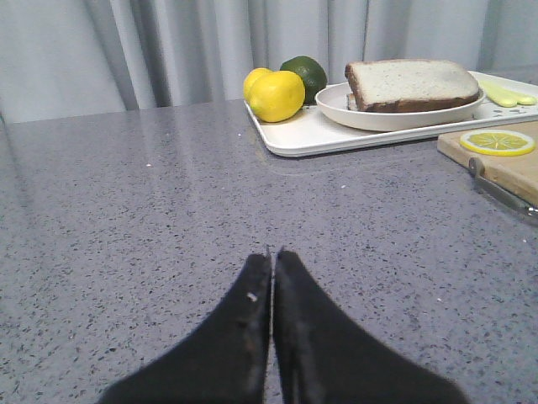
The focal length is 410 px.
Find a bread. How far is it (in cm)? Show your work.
Location: (398, 84)
Endpoints: (350, 88), (476, 81)
Size in pixels = √((476 - 350)² + (88 - 81)²) = 126 px
Physical size ≈ 14.4 cm
Distance = focal length · physical size / size in pixels = 410 · 14.4 / 126 = 46.9 cm
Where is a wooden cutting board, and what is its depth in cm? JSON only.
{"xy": [514, 172], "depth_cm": 30.9}
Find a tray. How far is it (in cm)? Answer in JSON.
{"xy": [308, 134], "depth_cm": 49.0}
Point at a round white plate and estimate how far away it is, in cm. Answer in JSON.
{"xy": [400, 121], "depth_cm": 43.6}
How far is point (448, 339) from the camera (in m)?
0.20
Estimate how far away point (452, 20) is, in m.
0.73
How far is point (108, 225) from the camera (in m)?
0.33
